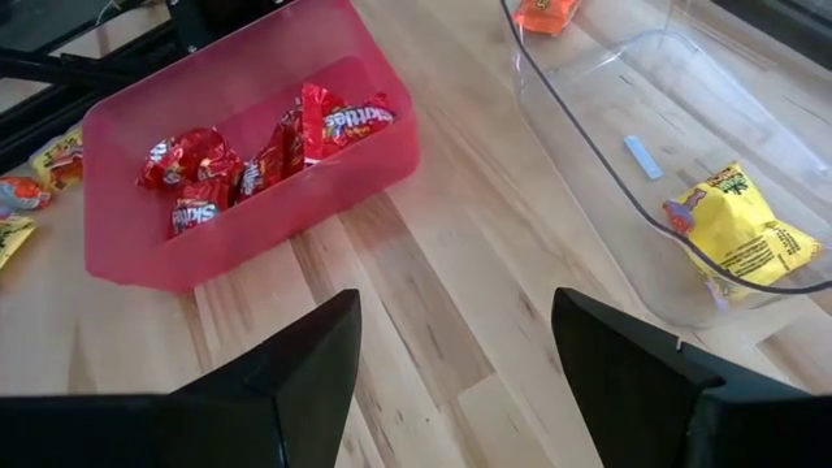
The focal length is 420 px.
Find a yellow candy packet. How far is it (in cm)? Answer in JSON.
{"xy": [720, 213], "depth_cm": 24.6}
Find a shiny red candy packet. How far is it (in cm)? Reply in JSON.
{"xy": [203, 195], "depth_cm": 34.6}
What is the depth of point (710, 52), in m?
0.33
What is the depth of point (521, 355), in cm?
26.6
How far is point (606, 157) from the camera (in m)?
0.31
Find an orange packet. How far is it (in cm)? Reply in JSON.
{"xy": [536, 20], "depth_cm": 37.1}
